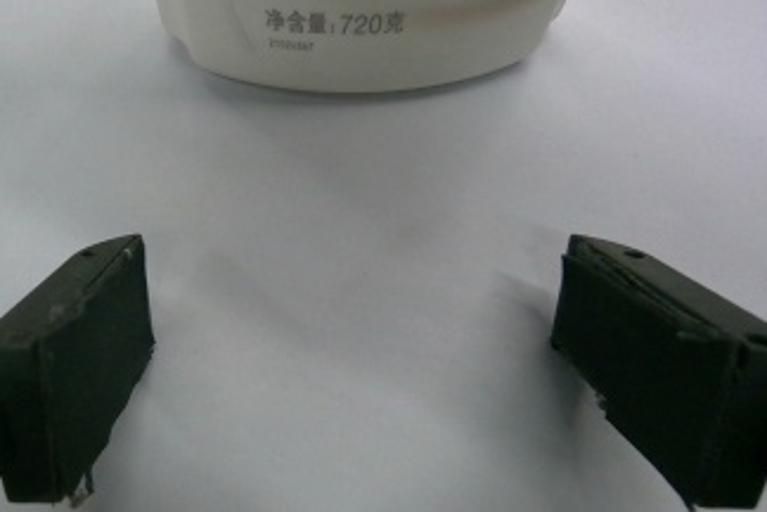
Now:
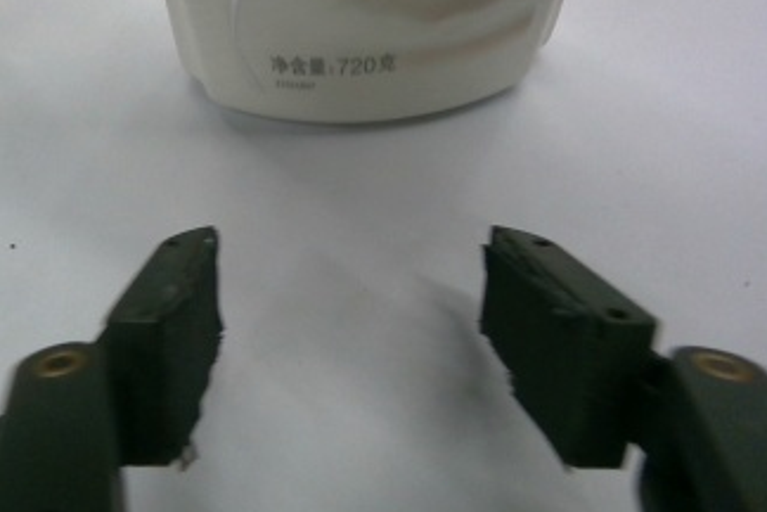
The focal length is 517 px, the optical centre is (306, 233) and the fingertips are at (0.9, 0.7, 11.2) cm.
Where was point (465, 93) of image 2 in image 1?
[474, 64]
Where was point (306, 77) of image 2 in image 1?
[304, 35]
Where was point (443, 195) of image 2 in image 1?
[451, 176]
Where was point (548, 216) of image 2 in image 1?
[562, 200]
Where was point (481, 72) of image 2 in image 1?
[495, 39]
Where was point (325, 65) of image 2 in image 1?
[326, 22]
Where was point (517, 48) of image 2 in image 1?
[533, 15]
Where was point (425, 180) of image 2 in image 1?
[431, 159]
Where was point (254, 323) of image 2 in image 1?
[234, 315]
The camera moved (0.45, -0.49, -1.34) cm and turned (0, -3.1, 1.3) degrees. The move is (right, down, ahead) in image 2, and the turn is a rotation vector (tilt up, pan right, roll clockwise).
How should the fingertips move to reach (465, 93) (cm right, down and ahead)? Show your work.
In image 1: (474, 64)
Lens distortion: small
Corrected for the turn = (474, 64) rotated by (0, 3.1, -1.3) degrees = (502, 57)
Disparity in x = 502 - 465 = 37 px
Pixels from centre = 502 - 306 = 196 px
Depth = (focal length * move right - pixels from centre * move ahead) / disparity = (517 * 0.45 - 196 * (-1.34)) / 37 = (232.65 - (-262.64)) / 37 = 495.29 / 37 = 13.4 cm
Right of the camera = (x - centre x) * depth / focal length = (465 - 306) * 13.4 / 517 = 4.1 cm
Down from the camera = (y - centre y) * depth / focal length = (93 - 233) * 13.4 / 517 = -3.6 cm
Offset = (right, down, depth) - fingertips = (4.1, -3.6, 13.4) - (0.9, 0.7, 11.2) = (3.2, -4.3, 2.2) cm
Between the fingers? no
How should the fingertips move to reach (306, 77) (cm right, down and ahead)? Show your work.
In image 1: (304, 35)
Lens distortion: small
Corrected for the turn = (304, 35) rotated by (0, 3.1, -1.3) degrees = (327, 35)
Disparity in y = 35 - 77 = -42 px
Pixels from centre = 35 - 233 = -198 px
Depth = (focal length * move down - pixels from centre * move ahead) / disparity = (517 * (-0.49) - (-198) * (-1.34)) / (-42) = (-253.33 - 265.32) / (-42) = -518.65 / (-42) = 12.3 cm
Right of the camera = (x - centre x) * depth / focal length = (306 - 306) * 12.3 / 517 = 0.0 cm
Down from the camera = (y - centre y) * depth / focal length = (77 - 233) * 12.3 / 517 = -3.7 cm
Offset = (right, down, depth) - fingertips = (0.0, -3.7, 12.3) - (0.9, 0.7, 11.2) = (-0.9, -4.4, 1.1) cm
Between the fingers? no
